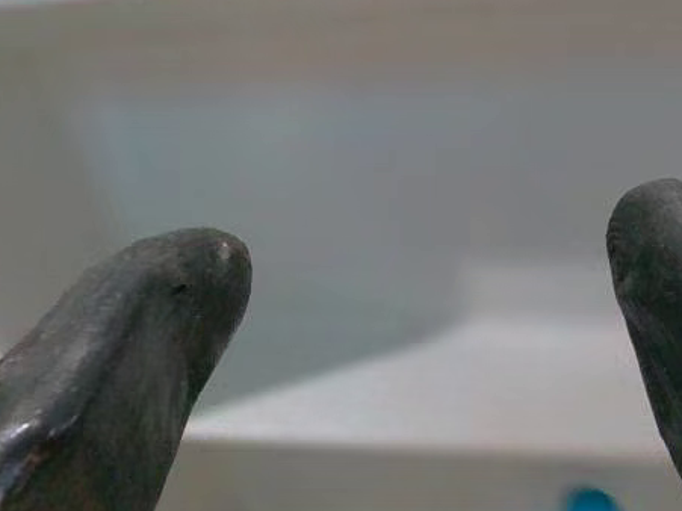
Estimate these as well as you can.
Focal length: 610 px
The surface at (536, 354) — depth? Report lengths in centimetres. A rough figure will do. 29 centimetres
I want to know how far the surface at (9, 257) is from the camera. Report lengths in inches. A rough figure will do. 10 inches
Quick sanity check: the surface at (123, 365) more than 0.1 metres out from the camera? no
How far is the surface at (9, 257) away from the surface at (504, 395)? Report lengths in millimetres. 215 millimetres
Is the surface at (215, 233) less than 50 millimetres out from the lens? no
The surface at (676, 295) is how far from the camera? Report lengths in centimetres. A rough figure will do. 8 centimetres
